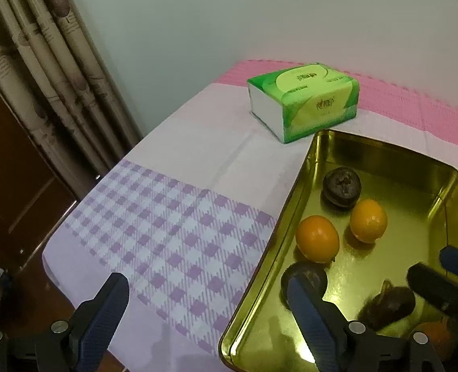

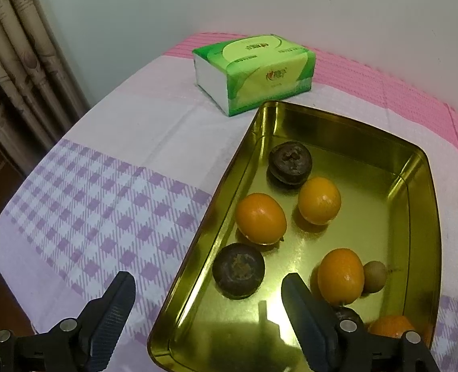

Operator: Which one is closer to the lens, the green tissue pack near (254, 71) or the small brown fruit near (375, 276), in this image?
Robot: It's the small brown fruit.
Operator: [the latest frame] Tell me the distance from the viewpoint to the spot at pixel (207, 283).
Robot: Its depth is about 17.9 cm.
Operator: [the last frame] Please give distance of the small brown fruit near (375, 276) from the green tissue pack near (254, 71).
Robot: approx 23.8 cm
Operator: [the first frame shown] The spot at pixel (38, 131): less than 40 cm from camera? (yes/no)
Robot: No
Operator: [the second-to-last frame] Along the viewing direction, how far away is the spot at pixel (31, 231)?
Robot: Maybe 94.3 cm.
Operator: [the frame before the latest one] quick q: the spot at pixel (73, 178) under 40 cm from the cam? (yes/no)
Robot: No
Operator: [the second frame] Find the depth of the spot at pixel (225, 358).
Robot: Close to 14.5 cm.
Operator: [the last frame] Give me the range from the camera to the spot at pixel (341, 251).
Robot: It's 15.9 cm away.
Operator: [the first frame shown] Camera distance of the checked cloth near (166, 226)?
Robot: Close to 26.4 cm.
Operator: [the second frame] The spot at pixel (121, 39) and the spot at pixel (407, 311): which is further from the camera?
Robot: The spot at pixel (121, 39), by depth.
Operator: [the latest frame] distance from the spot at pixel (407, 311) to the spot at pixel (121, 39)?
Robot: ~86.3 cm
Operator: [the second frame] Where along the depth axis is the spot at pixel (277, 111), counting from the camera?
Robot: 23.9 cm from the camera.
